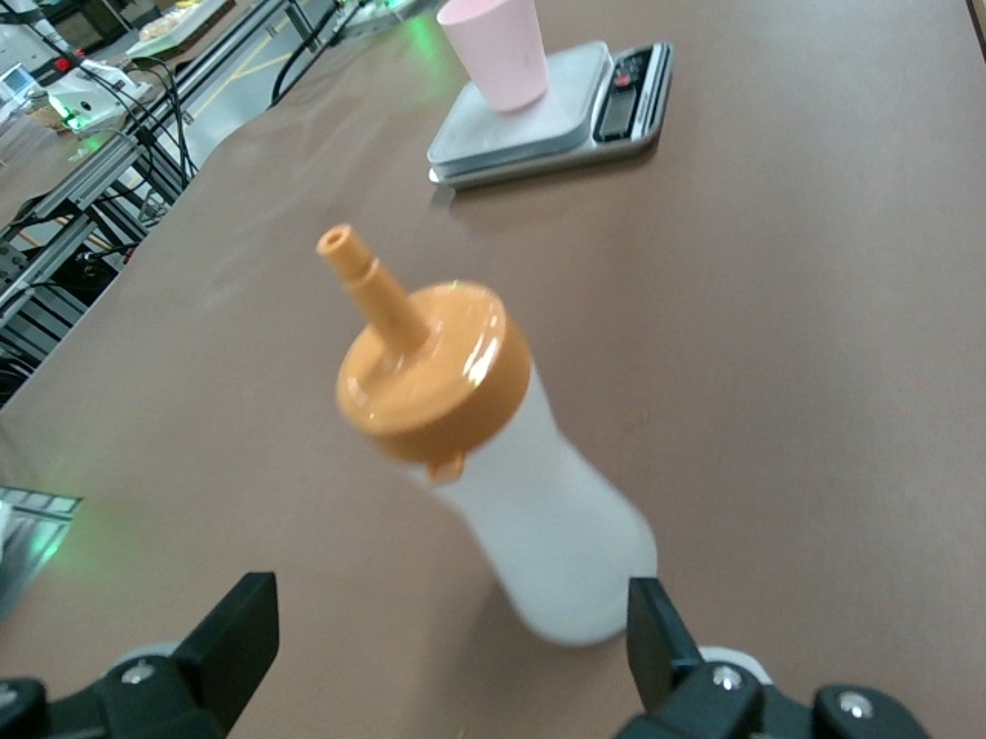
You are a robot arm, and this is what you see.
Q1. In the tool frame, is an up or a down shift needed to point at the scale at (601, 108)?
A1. Up.

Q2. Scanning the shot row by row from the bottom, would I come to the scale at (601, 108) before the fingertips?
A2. No.

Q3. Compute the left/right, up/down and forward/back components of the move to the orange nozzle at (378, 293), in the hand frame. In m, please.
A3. Left: 0.019 metres; up: 0.081 metres; back: 0.004 metres.

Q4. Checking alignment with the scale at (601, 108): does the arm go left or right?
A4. Right.

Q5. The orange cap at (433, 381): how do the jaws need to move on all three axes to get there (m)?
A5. Left: 0.005 metres; up: 0.059 metres; back: 0.006 metres.

